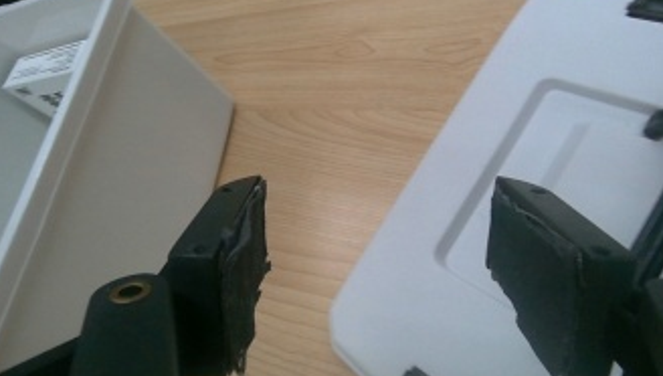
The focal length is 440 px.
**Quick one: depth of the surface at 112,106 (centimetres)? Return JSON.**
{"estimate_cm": 24.4}

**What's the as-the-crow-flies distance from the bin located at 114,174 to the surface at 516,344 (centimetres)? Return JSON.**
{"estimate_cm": 22.1}

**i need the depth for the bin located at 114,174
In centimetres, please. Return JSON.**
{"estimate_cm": 24.6}

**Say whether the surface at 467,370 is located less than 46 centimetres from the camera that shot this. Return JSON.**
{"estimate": true}

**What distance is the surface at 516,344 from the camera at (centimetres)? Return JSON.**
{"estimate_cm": 18.2}

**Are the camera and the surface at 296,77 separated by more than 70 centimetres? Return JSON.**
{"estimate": false}

